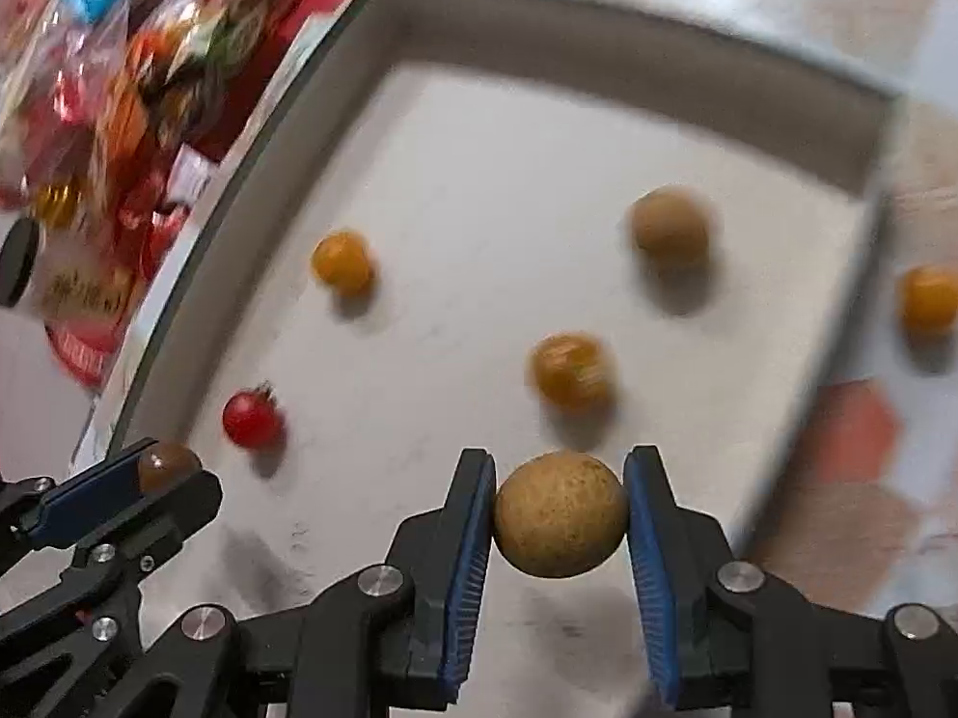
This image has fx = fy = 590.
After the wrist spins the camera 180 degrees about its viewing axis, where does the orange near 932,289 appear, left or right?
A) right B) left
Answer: B
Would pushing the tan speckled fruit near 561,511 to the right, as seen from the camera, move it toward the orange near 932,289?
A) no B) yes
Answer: B
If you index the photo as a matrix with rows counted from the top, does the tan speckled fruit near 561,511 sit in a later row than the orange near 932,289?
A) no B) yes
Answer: B
